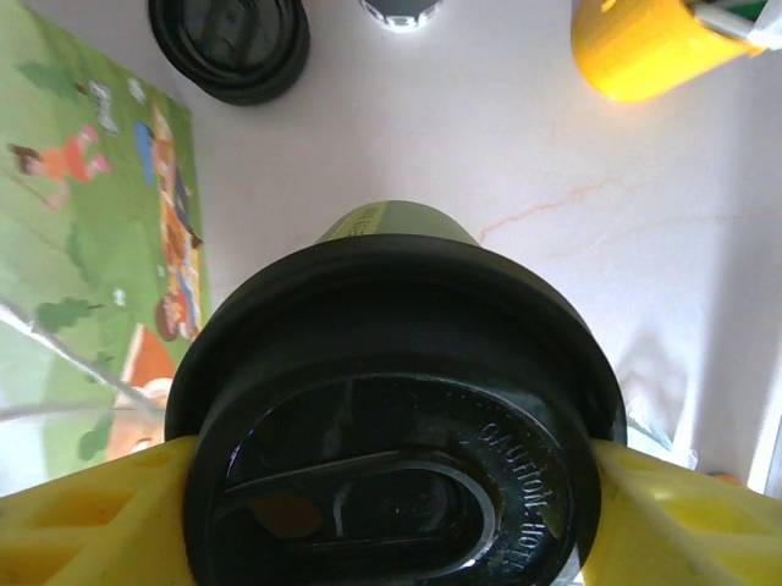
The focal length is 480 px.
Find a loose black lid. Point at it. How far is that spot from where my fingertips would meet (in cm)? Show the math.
Where the fingertips would meet: pixel (395, 464), depth ≈ 9.4 cm
Loose black lid: pixel (229, 42), depth ≈ 29.9 cm
Forward = object depth - fingertip depth = 29.9 - 9.4 = 20.5 cm
Right of the fingertips ≈ -10.2 cm
Down from the fingertips ≈ -19.1 cm
Total distance = √(forward² + right² + down²) = √(20.5² + (-10.2)² + (-19.1)²) = 29.8 cm
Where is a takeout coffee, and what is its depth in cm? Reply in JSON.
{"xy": [391, 416], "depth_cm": 7.8}
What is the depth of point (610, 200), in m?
0.37
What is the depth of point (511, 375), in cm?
7.1
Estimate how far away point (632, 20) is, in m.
0.28
